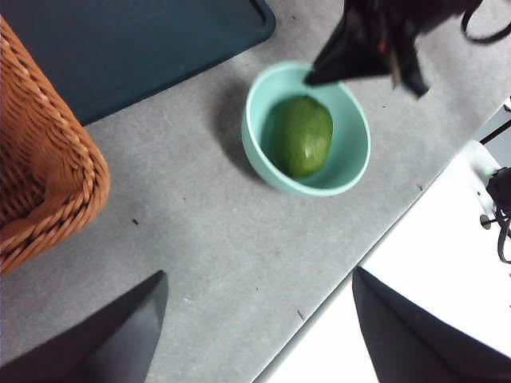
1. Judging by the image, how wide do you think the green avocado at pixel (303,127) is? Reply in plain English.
Just about 5.3cm.
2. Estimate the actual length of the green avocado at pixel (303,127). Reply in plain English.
Roughly 7.7cm.
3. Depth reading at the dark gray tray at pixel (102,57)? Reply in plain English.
Somewhere near 30.9cm.
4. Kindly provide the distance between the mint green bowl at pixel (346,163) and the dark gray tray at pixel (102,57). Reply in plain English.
Close to 23.5cm.
